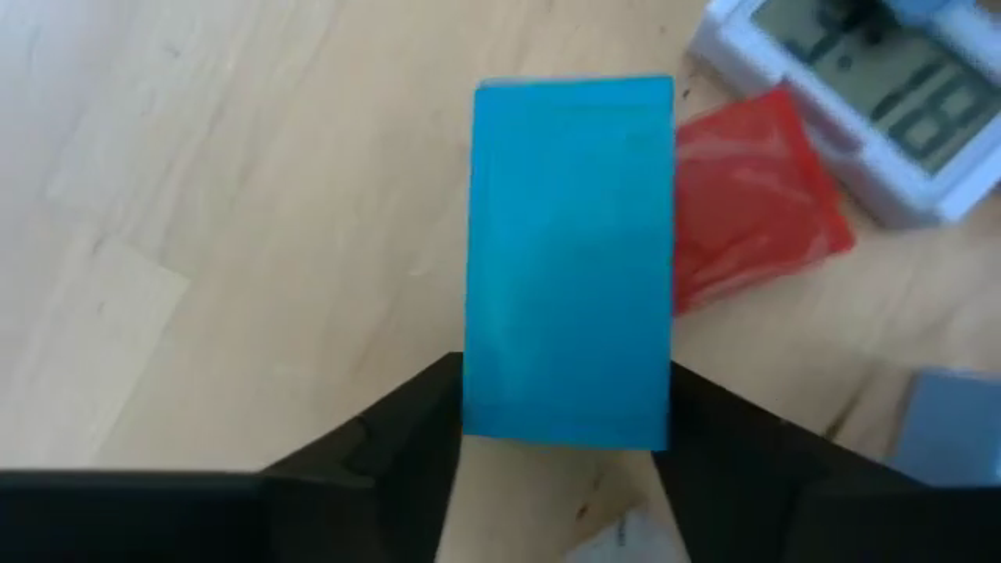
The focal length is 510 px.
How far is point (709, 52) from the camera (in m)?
0.109
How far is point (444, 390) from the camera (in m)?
0.085
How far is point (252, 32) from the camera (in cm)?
12.4
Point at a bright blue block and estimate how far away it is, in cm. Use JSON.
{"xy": [571, 249], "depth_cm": 8.4}
